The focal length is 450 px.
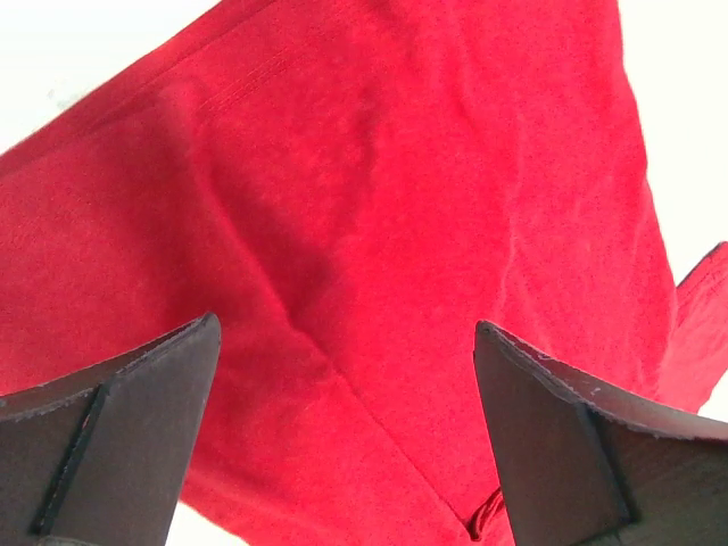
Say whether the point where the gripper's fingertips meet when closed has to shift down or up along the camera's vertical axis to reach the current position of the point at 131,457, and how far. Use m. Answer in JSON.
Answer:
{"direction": "down", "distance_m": 0.021}

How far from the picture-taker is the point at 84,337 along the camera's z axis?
0.19 meters

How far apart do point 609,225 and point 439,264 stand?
0.15m

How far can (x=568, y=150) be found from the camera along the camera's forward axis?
282 millimetres

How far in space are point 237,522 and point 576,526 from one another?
0.24 metres

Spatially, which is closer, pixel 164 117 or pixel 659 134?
pixel 164 117

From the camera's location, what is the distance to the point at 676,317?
1.330 ft

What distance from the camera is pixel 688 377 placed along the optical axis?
1.547 ft

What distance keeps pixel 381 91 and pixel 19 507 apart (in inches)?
7.95

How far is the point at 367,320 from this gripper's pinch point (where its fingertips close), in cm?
10.7

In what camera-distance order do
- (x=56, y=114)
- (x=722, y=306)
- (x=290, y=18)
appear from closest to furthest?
(x=56, y=114)
(x=290, y=18)
(x=722, y=306)

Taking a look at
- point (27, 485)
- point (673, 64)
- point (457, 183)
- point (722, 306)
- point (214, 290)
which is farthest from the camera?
point (722, 306)

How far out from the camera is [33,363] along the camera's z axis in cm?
18.8

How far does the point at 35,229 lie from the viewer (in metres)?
0.17

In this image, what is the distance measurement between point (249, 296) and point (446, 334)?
0.13 m

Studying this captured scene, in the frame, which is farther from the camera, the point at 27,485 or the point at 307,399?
the point at 307,399

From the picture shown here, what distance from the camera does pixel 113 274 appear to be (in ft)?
0.62

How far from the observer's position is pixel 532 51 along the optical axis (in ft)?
0.81

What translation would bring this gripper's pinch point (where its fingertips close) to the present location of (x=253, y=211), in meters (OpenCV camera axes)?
(-0.044, -0.048, 0.056)

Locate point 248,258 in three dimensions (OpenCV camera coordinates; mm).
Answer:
(-54, -8, 212)

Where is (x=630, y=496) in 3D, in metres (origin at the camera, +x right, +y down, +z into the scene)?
(0.038, 0.031, 0.062)

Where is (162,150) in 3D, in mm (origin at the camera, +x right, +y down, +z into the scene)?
(-82, -51, 181)

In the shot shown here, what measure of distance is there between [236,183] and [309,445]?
162 mm

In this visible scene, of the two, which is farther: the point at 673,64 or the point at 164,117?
the point at 673,64

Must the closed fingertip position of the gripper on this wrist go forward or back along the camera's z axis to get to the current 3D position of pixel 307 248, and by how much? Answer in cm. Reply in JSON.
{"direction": "forward", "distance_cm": 7.5}

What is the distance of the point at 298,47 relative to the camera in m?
0.19

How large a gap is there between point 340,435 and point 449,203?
0.510 feet
